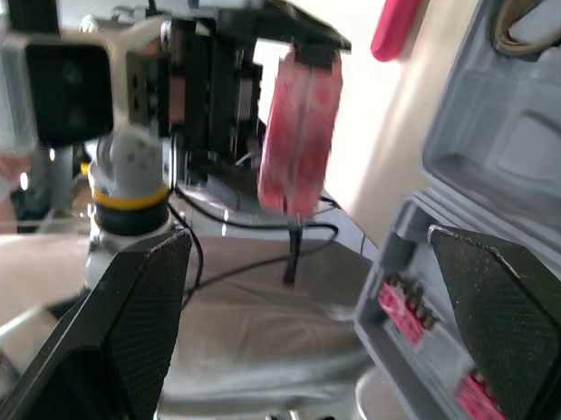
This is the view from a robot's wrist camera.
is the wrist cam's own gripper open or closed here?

open

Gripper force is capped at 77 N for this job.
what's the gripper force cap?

77 N

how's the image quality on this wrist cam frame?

It's a bit soft and blurry, with a blown-out bright patch near the top.

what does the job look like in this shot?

handling pink items around a grey case

Distance of pixel (287, 124) from the lens, in cm? A rough figure will do. Just the number.

11

Compute the depth difference, the spot at (399, 24) minus pixel (464, 243). (in cm) A rough figure will do. Just the number.

17

